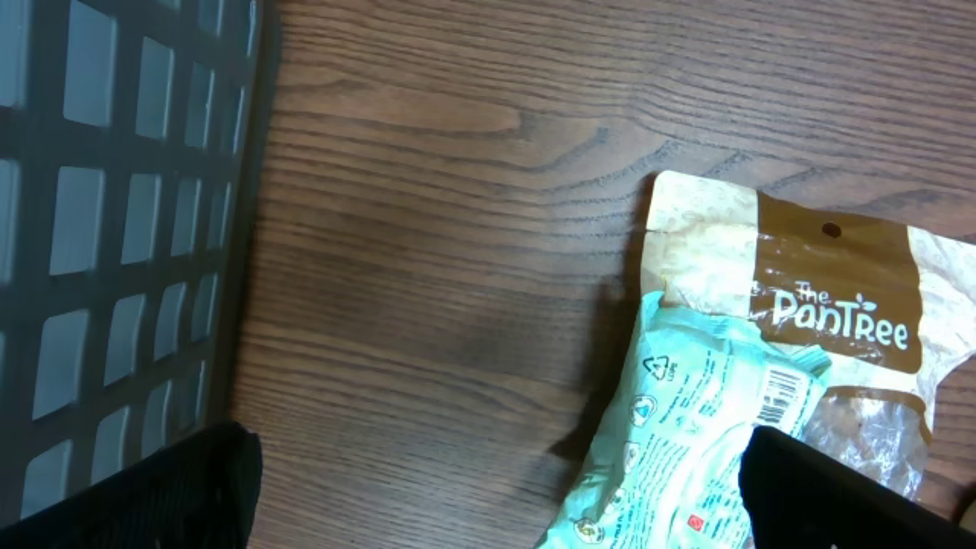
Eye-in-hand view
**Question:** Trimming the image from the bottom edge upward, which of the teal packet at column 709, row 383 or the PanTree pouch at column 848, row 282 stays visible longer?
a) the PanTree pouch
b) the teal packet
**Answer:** a

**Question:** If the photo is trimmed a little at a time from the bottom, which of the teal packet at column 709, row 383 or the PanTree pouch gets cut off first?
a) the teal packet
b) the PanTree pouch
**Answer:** a

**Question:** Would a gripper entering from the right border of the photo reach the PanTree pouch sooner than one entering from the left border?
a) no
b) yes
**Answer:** b

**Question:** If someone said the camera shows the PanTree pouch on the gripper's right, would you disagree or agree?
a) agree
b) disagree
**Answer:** a

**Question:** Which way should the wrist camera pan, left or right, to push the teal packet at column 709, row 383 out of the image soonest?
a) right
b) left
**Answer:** b

